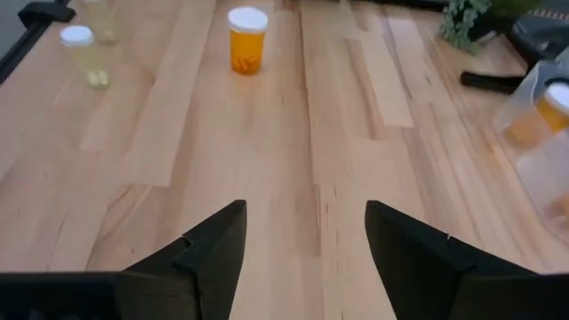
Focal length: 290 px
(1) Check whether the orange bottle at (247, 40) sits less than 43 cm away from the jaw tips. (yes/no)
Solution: Yes
